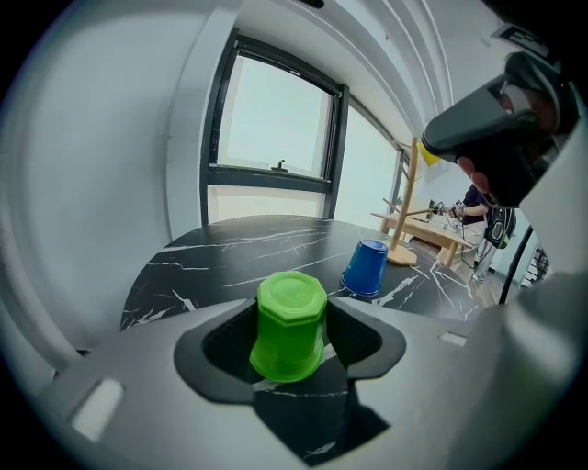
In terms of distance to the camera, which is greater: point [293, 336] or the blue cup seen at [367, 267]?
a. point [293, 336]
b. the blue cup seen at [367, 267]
b
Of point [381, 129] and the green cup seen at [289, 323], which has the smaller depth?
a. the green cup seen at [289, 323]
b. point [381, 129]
a
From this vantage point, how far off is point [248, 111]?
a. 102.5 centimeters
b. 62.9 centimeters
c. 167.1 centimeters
b
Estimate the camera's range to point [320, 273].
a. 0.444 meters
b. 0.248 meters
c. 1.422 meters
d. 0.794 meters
b
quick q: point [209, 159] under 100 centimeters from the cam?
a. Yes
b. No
a
